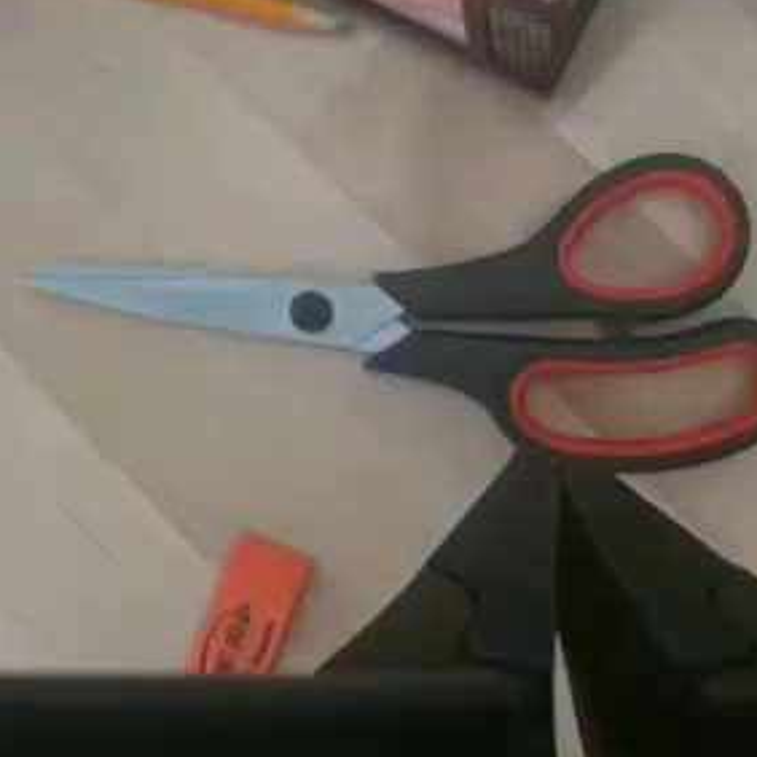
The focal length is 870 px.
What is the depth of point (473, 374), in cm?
21.4
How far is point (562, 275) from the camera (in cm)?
21.3
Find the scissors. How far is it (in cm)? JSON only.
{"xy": [406, 315], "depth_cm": 22.0}
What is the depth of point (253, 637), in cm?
22.0
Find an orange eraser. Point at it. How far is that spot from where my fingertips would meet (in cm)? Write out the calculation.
Where the fingertips would meet: pixel (547, 487), depth ≈ 10.9 cm
Orange eraser: pixel (264, 573), depth ≈ 22.1 cm
Forward = object depth - fingertip depth = 22.1 - 10.9 = 11.2 cm
Right of the fingertips ≈ -6.1 cm
Down from the fingertips ≈ 4.1 cm
Straight-line distance = √(forward² + right² + down²) = √(11.2² + (-6.1)² + 4.1²) = 13.4 cm
